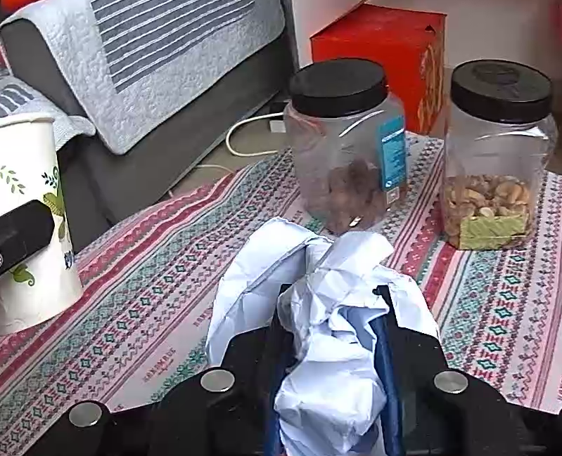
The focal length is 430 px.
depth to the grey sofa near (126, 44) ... 75.0 centimetres
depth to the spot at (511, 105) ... 29.8 centimetres
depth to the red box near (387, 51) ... 87.1 centimetres
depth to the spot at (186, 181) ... 105.2 centimetres
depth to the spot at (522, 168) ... 33.2 centimetres
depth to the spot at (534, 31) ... 97.0 centimetres
